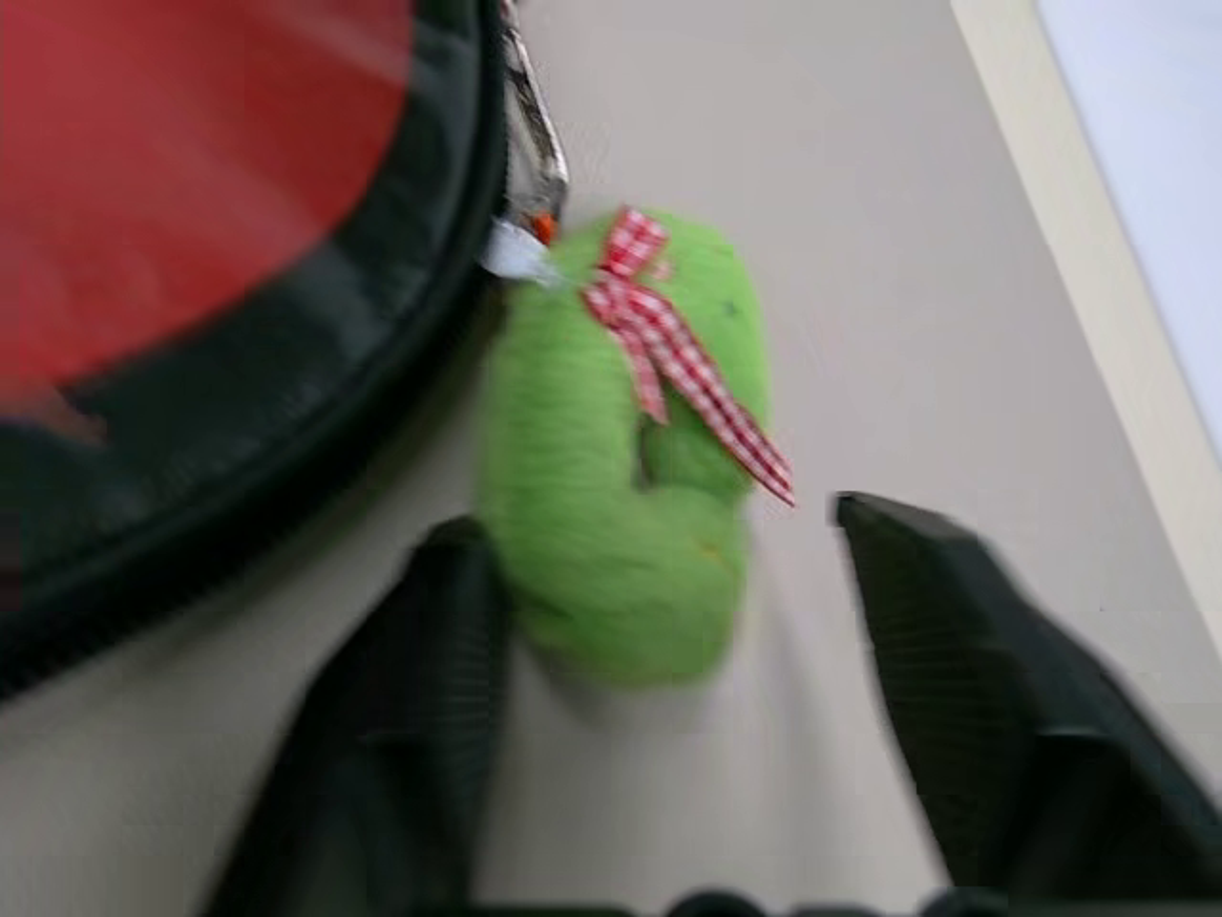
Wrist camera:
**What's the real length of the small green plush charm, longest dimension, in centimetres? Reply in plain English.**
The longest side of the small green plush charm is approximately 6.7 cm.

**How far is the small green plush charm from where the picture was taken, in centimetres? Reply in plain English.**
The distance between the lens and the small green plush charm is 9.3 cm.

